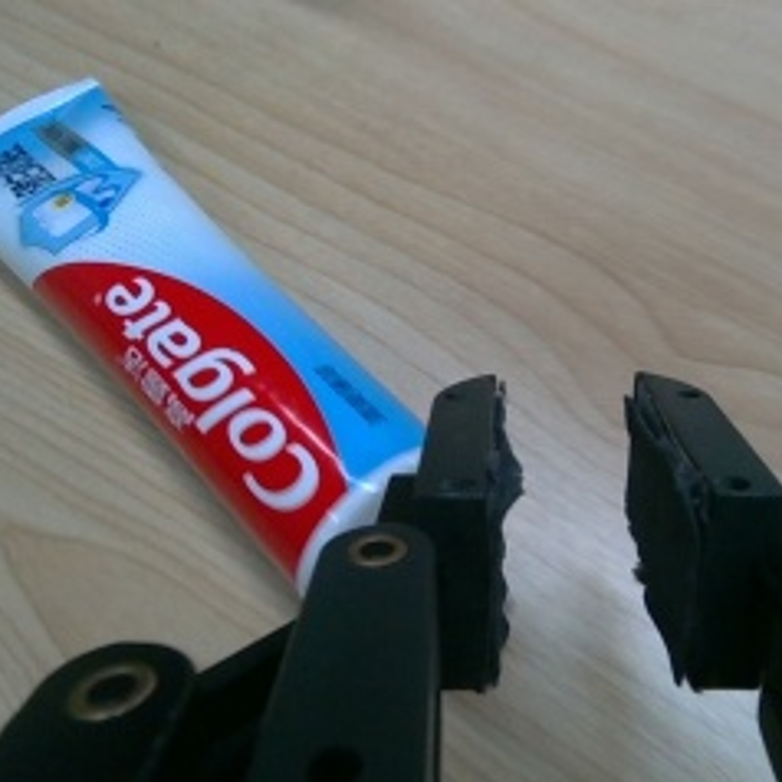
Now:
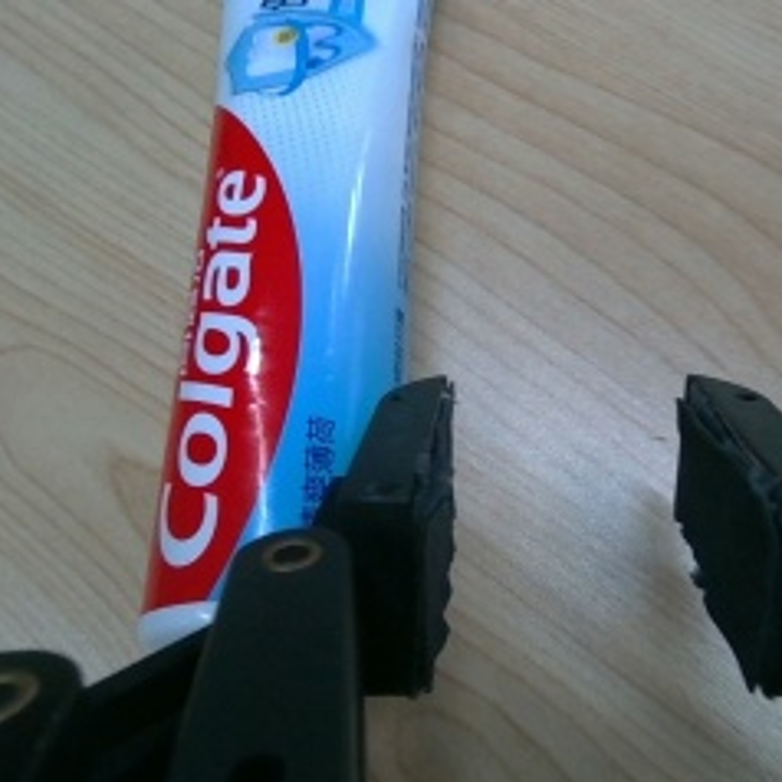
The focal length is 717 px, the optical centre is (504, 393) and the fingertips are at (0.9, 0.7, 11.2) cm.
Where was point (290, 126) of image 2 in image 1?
[129, 242]
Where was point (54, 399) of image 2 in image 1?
out of view
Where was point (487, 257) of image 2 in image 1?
[345, 337]
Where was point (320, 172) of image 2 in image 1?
[193, 253]
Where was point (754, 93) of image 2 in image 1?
[571, 196]
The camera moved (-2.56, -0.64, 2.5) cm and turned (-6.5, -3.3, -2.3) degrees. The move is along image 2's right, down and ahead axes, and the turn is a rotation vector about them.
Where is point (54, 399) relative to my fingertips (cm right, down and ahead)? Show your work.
Match in image 1: out of view, so can't triangulate
Estimated depth ≈ 15.2 cm
Right of the camera = (x − centre x) × depth ÷ focal length = (54 − 504) × 15.2 ÷ 717 = -9.5 cm
Down from the camera = (y − centre y) × depth ÷ focal length = (399 − 393) × 15.2 ÷ 717 = 0.1 cm
From the fingertips = (right, down, depth) − fingertips = (-9.5, 0.1, 15.2) − (0.9, 0.7, 11.2) = (-10.4, -0.6, 4.0) cm
Between the fingers? no
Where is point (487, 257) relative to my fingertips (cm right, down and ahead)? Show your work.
Match in image 1: (345, 337)
Lens distortion: small
With the camera's turn undone = (345, 337) rotated by (6.5, 3.3, 2.3) degrees = (390, 250)
Disparity in x = 390 − 487 = -97 px
Pixels from centre = 390 − 504 = -114 px
Depth = (focal length × move right − pixels from centre × move ahead) ÷ disparity = (717 × (-2.56) − (-114) × 2.5) ÷ (-97) = (-1835.52 − (-285)) ÷ (-97) = -1550.52 ÷ (-97) = 16.0 cm
Right of the camera = (x − centre x) × depth ÷ focal length = (487 − 504) × 16.0 ÷ 717 = -0.4 cm
Down from the camera = (y − centre y) × depth ÷ focal length = (257 − 393) × 16.0 ÷ 717 = -3.0 cm
From the fingertips = (right, down, depth) − fingertips = (-0.4, -3.0, 16.0) − (0.9, 0.7, 11.2) = (-1.3, -3.7, 4.8) cm
Between the fingers? no
